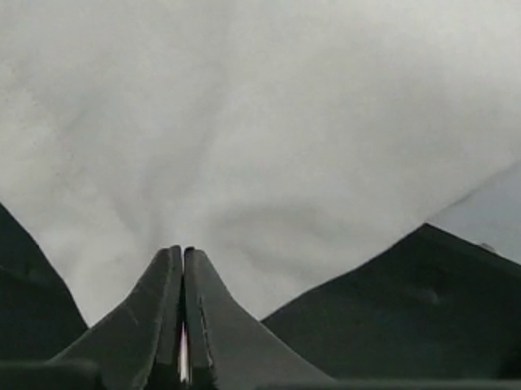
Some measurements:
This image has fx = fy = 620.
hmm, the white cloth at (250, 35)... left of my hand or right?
Right for the white cloth at (250, 35).
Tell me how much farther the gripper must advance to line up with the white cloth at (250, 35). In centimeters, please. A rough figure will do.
Roughly 5 cm.
